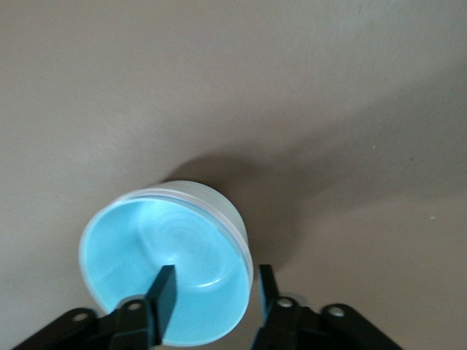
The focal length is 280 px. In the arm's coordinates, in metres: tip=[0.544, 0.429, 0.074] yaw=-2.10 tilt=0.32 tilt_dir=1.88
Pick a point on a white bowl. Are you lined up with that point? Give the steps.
White bowl: pixel (215, 203)
Where the gripper would land: (236, 228)
Gap right in the image ≈ -0.013 m
Gap up in the image ≈ 0.025 m
Image right, in the arm's axes = (cos(yaw), sin(yaw)) = (cos(-2.10), sin(-2.10)) = (-0.505, -0.863)
Image up, in the arm's axes = (-sin(yaw), cos(yaw)) = (0.863, -0.505)
Move = gap right × image right + gap up × image up = -0.013 × (-0.505, -0.863) + 0.025 × (0.863, -0.505) = (0.028, -0.001) m
New position = tip + move = (0.544, 0.429) + (0.028, -0.001) = (0.572, 0.428) m
Distance to move = √(0.028² + (-0.001)²) = 0.028 m
Lined up (within 0.02 m)? 0.028 ≥ 0.02, so no
